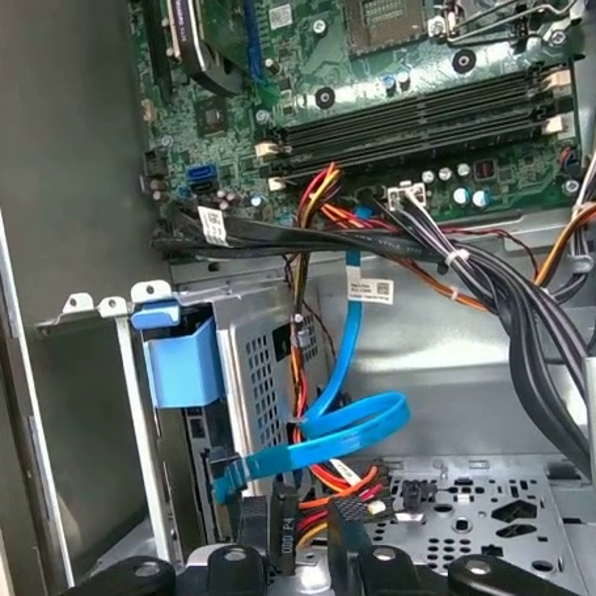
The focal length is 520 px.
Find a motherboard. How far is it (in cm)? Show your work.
Pixel: (443, 94)
Edge pixels: (143, 111), (574, 111)
Span in pixels = 574 - 143 = 431 px
True span ≈ 24.3 cm
Depth = focal length · true span / span in pixels = 520 · 24.3 / 431 = 29.3 cm
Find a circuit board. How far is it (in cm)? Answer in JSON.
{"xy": [370, 51], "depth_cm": 28.3}
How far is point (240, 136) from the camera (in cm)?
31.6
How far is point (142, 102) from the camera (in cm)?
33.6
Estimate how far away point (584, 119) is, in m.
0.257
